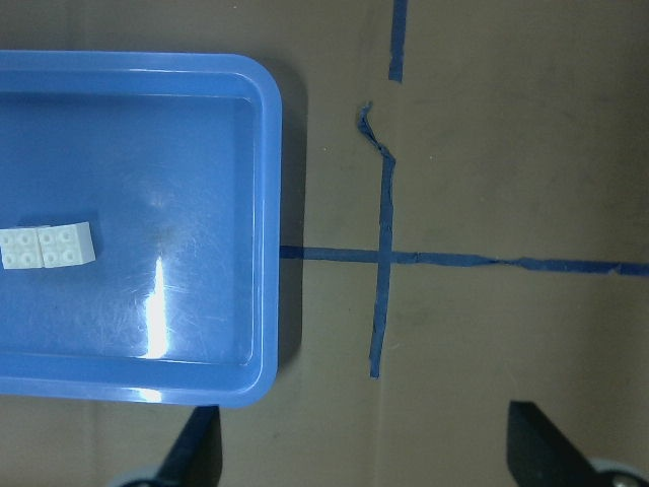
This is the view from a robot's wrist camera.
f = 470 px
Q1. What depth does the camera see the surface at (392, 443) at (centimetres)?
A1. 39.6 cm

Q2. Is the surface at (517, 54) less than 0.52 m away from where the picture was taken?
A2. yes

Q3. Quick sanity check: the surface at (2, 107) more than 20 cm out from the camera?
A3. yes

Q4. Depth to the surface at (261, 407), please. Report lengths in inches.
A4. 15.7 in

